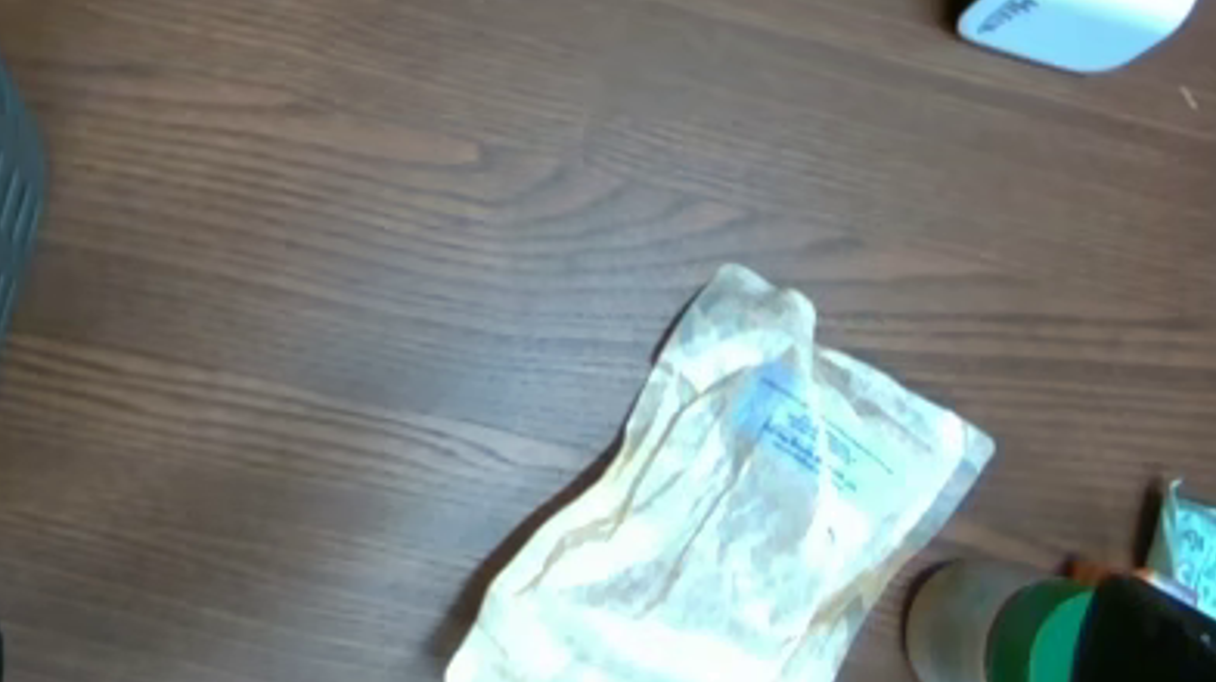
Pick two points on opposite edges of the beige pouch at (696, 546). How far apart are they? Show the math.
Actual size ~ 12.3 cm
Edge pixels: (601, 479), (846, 653)
Size in pixels = sqrt((846 - 601)**2 + (653 - 479)**2) = 301 px
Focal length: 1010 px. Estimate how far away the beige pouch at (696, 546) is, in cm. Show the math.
Distance = focal length * actual size / size in pixels = 1010 * 12.3 / 301 = 41.3 cm
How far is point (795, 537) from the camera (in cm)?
41.5
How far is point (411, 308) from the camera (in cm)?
44.1
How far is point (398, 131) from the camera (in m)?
0.452
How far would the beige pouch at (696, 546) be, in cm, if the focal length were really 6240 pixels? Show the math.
Distance = focal length * actual size / size in pixels = 6240 * 12.3 / 301 = 255.0 cm
